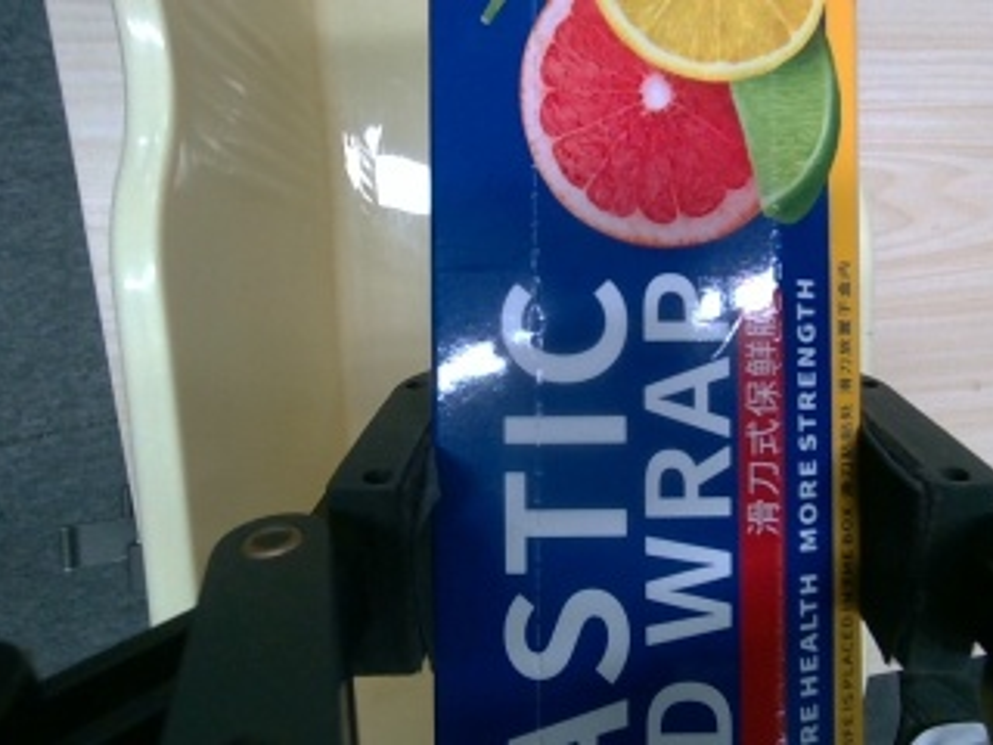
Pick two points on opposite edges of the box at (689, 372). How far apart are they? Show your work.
True size ≈ 5.3 cm
Edge pixels: (432, 372), (861, 372)
Apparent size = 861 − 432 = 429 px
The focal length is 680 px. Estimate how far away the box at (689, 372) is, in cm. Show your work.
Depth = focal length × true size ÷ apparent size = 680 × 5.3 ÷ 429 = 8.4 cm
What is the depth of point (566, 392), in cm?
8.2
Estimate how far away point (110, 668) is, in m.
0.062
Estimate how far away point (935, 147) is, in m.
0.327
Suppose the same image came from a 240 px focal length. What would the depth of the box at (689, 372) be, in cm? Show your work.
Depth = focal length × true size ÷ apparent size = 240 × 5.3 ÷ 429 = 3.0 cm
